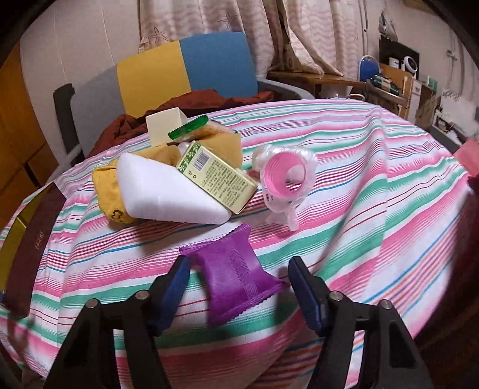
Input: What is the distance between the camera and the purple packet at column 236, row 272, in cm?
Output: That's 10.8 centimeters.
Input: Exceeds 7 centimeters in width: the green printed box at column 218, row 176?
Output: no
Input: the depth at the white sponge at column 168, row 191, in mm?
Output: The white sponge at column 168, row 191 sits about 118 millimeters away.
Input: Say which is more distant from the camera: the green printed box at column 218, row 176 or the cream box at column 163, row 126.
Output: the cream box
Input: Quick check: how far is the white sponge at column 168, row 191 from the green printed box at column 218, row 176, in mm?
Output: About 48 millimeters.
